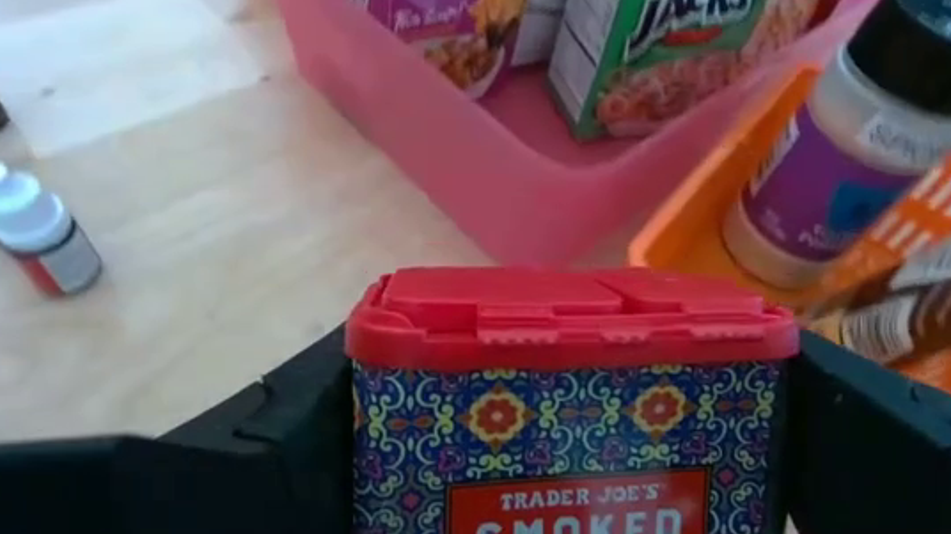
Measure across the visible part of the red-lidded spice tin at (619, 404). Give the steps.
Actual size ≈ 5.4 cm
Opposite edges: (355, 404), (786, 404)
Size in pixels = 786 − 355 = 431 px
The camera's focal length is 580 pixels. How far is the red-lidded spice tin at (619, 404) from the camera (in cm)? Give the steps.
Depth = focal length × actual size ÷ size in pixels = 580 × 5.4 ÷ 431 = 7.3 cm
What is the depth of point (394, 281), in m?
0.085
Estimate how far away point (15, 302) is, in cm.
18.2
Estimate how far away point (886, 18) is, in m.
0.162
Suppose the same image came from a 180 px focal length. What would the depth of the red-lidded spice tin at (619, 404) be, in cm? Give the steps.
Depth = focal length × actual size ÷ size in pixels = 180 × 5.4 ÷ 431 = 2.3 cm
